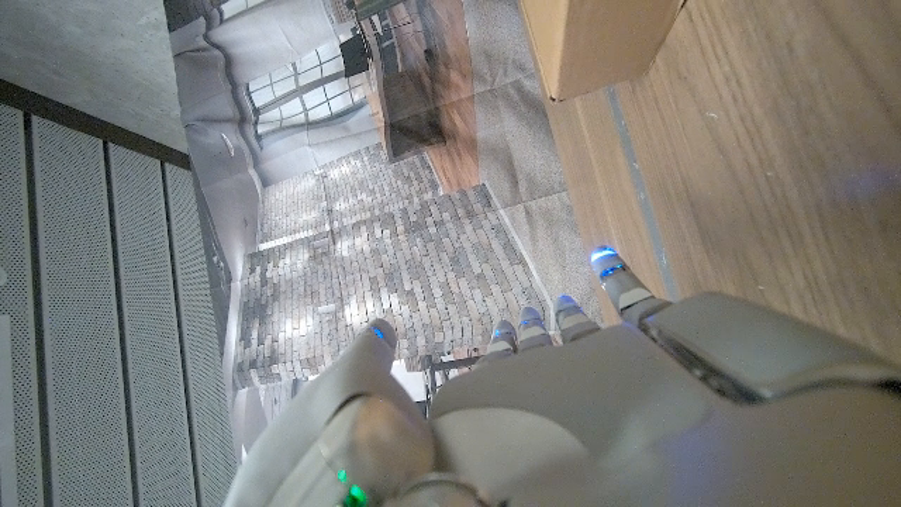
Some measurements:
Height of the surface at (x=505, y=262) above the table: 13cm
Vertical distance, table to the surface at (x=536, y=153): 3cm
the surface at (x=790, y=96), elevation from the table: 0cm
